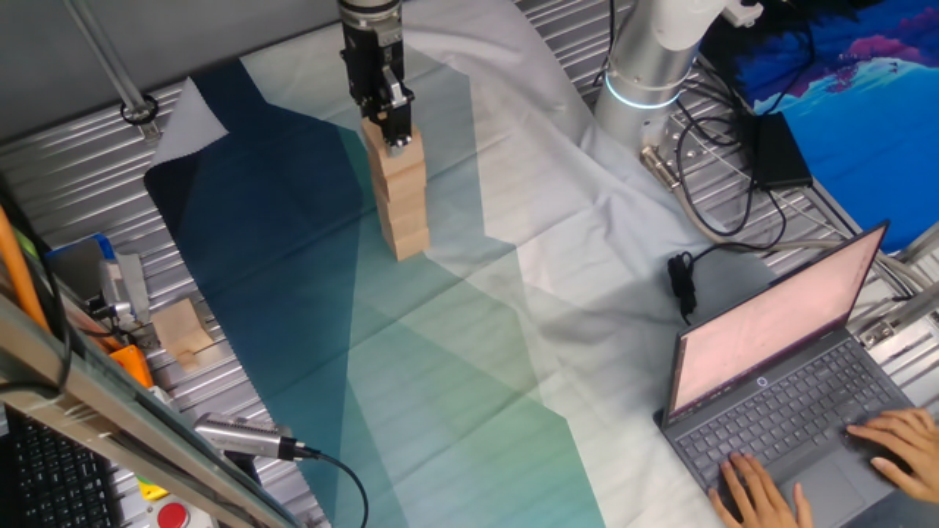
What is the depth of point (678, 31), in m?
0.939
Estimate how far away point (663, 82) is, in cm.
103.4
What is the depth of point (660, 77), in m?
1.021
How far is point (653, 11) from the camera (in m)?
0.909
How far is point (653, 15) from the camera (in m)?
0.917
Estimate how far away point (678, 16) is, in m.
0.910
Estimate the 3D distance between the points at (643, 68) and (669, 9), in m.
0.124
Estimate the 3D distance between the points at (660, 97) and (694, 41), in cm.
10.7
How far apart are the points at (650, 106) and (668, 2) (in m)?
0.215
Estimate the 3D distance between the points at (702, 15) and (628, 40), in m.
0.112
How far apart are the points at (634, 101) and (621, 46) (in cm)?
9.6
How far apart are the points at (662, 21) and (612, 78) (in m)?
0.163
